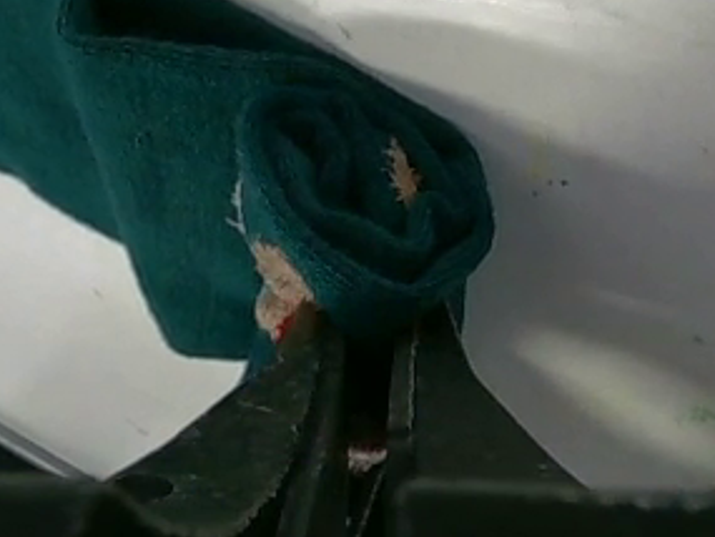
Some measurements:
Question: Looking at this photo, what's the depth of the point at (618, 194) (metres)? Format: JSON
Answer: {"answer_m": 0.128}

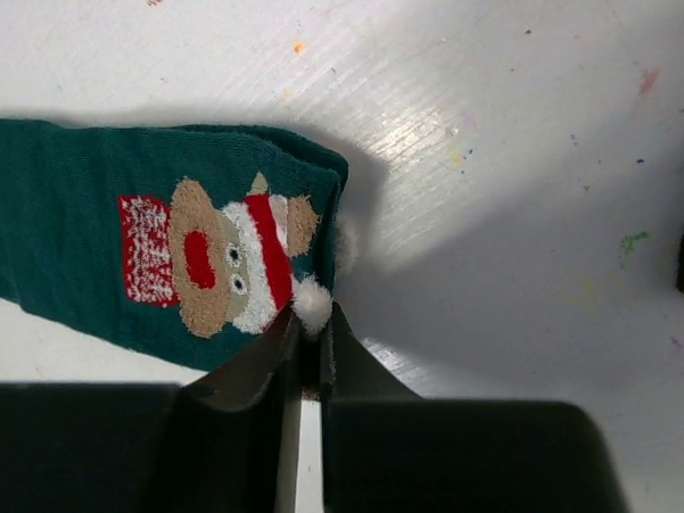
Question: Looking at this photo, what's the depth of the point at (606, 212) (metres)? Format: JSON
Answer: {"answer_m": 0.116}

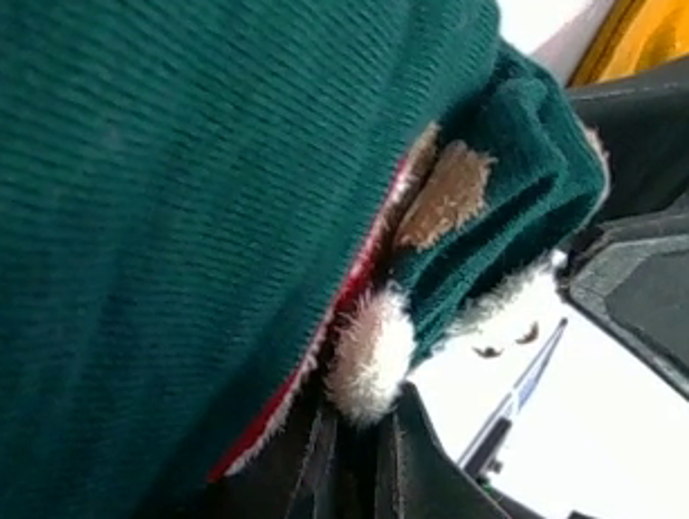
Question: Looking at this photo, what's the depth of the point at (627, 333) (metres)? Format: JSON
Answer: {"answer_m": 0.148}

